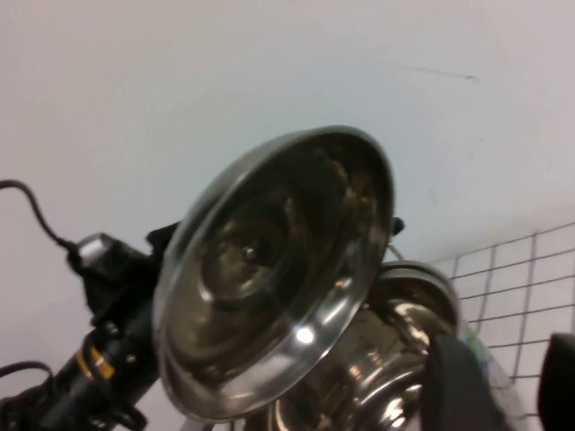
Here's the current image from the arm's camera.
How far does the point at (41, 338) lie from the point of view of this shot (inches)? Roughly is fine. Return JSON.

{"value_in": 43}

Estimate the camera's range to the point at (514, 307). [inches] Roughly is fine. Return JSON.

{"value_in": 22}

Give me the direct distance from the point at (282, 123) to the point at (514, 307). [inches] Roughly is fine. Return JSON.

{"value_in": 12}

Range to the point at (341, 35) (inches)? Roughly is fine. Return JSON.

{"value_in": 21}

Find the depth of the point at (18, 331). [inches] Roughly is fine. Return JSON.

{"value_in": 44}

